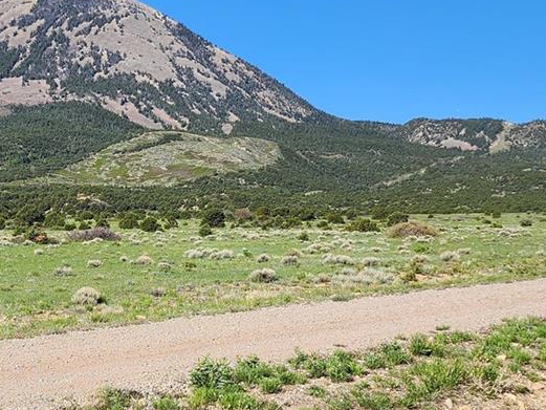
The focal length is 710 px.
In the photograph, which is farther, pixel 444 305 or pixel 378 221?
pixel 378 221

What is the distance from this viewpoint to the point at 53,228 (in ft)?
221

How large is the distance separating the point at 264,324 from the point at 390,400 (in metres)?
6.39

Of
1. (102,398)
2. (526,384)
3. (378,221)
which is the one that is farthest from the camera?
(378,221)

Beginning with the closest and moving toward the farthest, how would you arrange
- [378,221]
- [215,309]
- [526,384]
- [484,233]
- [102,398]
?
[102,398] < [526,384] < [215,309] < [484,233] < [378,221]

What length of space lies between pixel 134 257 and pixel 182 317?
20.8 metres

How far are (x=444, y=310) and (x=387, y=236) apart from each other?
37.1 m

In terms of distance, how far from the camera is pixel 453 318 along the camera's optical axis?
62.8ft

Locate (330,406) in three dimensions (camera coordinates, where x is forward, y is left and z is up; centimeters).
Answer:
(1152, -81, -317)

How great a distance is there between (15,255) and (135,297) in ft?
68.3

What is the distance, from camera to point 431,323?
1831 cm

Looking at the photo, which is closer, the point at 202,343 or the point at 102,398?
the point at 102,398

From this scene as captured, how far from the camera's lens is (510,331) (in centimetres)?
1712

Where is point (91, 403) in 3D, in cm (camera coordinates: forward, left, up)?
(1097, 291, -313)

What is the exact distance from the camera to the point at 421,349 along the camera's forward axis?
15195mm

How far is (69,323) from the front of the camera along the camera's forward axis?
1813 cm

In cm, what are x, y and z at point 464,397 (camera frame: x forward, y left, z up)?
(1236, -302, -316)

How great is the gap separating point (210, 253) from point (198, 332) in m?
24.3

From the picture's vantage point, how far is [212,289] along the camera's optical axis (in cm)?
2575

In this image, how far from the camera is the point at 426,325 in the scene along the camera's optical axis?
18.0 meters

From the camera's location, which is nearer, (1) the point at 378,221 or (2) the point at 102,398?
(2) the point at 102,398

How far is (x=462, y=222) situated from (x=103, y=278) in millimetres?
52511

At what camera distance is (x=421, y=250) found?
43.3 m
